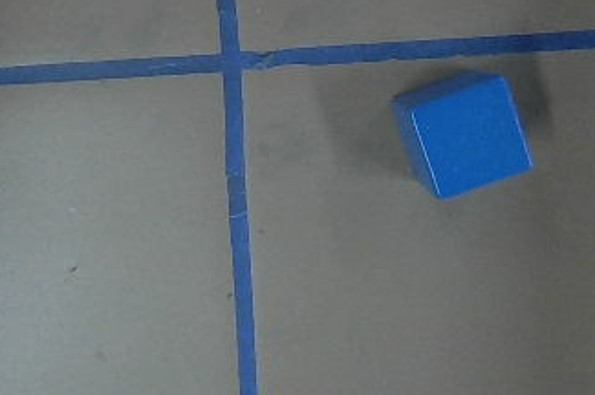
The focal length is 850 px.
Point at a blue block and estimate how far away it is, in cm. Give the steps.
Pixel: (458, 123)
Edge pixels: (408, 152), (517, 114)
Size in the image = √((517 − 408)² + (152 − 114)²) = 115 px
True size ≈ 5.5 cm
Distance from the camera = focal length × true size ÷ size in the image = 850 × 5.5 ÷ 115 = 40.7 cm
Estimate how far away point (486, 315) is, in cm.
47.8
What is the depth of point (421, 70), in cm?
45.7
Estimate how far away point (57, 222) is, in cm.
46.8
